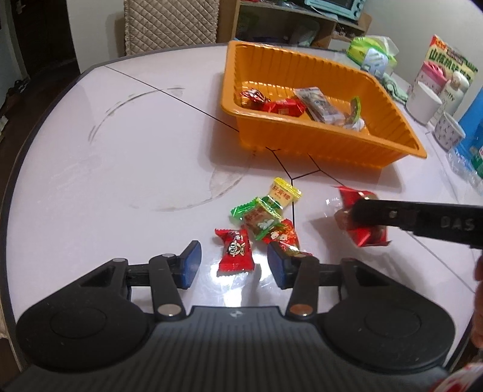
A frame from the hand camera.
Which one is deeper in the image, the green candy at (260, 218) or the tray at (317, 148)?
The tray

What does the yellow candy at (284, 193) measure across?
About 3.1 cm

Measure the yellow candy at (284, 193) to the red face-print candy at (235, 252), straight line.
About 8.0 cm

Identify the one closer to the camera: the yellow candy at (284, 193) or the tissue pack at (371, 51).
The yellow candy

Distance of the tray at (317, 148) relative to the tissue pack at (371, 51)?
About 41.4 cm

